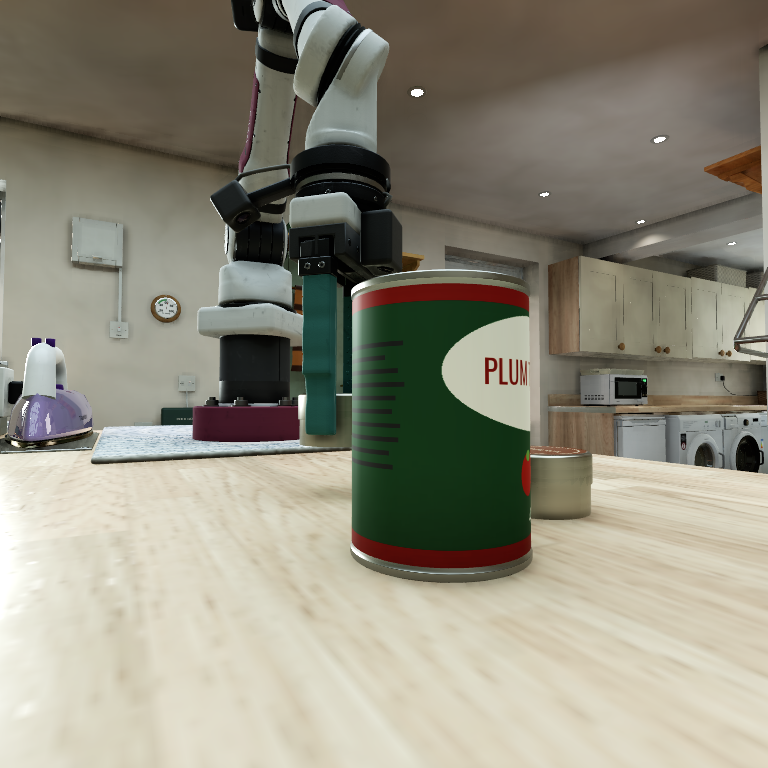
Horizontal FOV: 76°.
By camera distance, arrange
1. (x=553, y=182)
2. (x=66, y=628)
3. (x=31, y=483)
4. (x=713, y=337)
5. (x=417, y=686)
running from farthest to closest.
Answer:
(x=713, y=337) → (x=553, y=182) → (x=31, y=483) → (x=66, y=628) → (x=417, y=686)

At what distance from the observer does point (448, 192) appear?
3.177 m

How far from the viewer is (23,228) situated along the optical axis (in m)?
2.357

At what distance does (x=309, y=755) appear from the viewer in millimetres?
88

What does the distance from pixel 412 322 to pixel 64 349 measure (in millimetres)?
2752

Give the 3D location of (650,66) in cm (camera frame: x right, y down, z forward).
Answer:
(106.9, -127.4, 197.4)

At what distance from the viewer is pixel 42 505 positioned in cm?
29.5

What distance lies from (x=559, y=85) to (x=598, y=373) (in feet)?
8.037

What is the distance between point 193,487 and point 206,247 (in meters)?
2.684

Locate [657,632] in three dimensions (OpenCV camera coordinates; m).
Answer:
(0.075, 0.068, 0.135)

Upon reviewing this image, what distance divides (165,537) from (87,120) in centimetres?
284.2

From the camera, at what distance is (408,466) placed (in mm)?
176

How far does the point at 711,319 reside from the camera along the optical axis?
4.609 m

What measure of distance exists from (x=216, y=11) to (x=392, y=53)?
2.112 ft

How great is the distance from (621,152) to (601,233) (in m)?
1.378

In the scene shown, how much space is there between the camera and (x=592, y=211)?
3.495 metres

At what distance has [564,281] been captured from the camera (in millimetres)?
3887

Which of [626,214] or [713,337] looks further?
[713,337]

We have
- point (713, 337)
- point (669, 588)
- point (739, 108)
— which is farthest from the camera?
point (713, 337)

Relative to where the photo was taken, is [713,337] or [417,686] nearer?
[417,686]

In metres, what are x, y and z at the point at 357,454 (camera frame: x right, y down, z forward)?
(-0.010, 0.028, 0.195)

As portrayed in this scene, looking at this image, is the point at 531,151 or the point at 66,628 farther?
the point at 531,151

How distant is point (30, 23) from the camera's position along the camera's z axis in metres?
1.751
